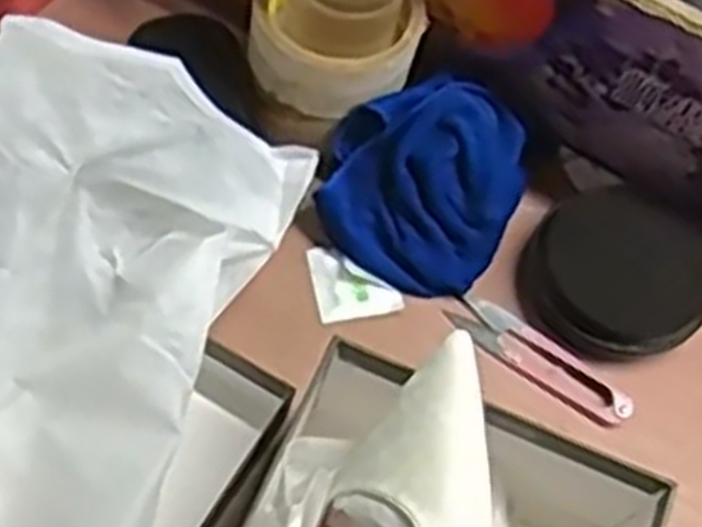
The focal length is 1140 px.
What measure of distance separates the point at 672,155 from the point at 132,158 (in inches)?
11.38

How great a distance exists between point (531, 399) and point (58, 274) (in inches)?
9.84

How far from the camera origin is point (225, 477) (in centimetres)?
52.0

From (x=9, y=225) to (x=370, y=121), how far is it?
212 mm

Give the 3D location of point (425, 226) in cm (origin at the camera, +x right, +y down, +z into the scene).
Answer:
(3.7, -1.9, 61.4)

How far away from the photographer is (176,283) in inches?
20.51

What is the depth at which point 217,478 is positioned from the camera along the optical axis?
520 millimetres

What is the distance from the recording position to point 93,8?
27.51 inches

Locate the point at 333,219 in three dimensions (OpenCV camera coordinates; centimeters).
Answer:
(-1.0, -2.3, 61.3)

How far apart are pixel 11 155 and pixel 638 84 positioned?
12.46 inches

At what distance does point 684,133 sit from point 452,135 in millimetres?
116

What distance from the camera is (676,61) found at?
22.79 inches

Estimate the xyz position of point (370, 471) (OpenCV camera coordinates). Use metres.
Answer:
(0.007, 0.085, 0.470)

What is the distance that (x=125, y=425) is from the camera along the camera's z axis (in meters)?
0.511

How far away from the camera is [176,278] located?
0.523 m

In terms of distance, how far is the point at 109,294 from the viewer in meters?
0.542

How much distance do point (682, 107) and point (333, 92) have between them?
6.79 inches

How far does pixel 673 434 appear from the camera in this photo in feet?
1.979
